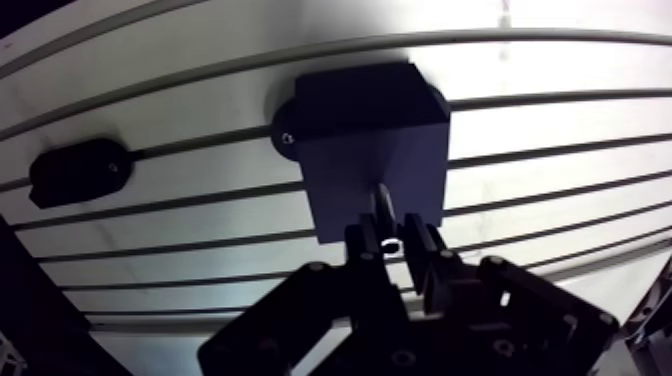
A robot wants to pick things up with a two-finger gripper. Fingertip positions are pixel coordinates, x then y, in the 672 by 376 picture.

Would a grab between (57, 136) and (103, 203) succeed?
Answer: Yes

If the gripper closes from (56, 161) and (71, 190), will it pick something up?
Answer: No

